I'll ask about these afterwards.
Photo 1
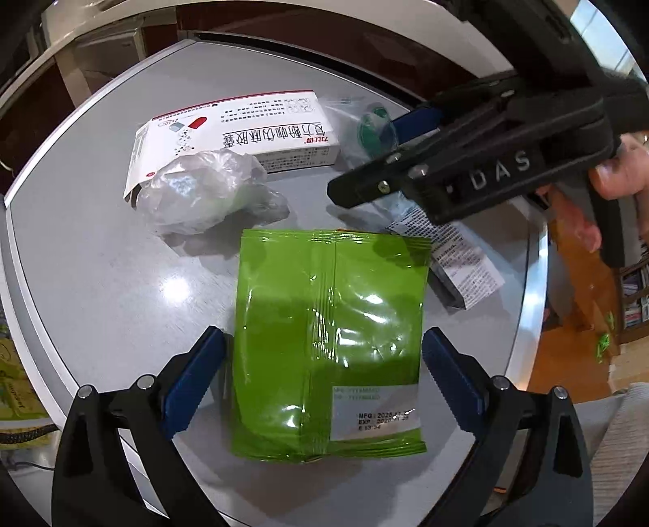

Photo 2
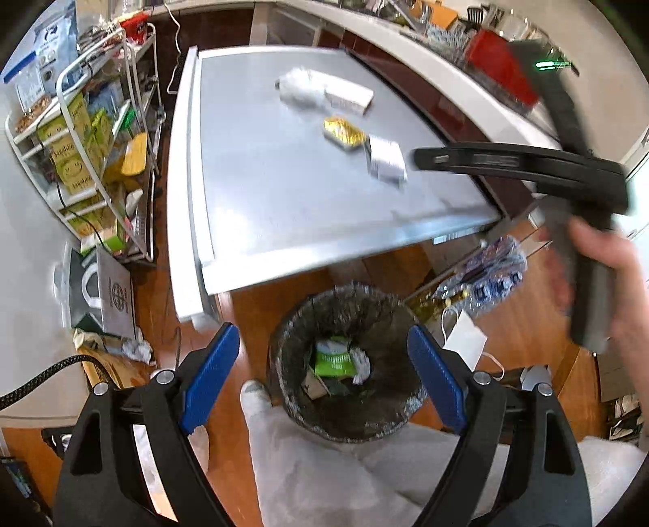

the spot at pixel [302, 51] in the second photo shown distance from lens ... 16.3 inches
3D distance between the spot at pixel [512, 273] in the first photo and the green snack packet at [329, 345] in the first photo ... 5.7 inches
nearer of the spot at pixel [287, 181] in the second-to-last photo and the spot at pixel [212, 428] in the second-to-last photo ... the spot at pixel [212, 428] in the second-to-last photo
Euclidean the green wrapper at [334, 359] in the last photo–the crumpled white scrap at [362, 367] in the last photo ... 2.8 inches
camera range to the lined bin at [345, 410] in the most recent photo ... 16.9 inches
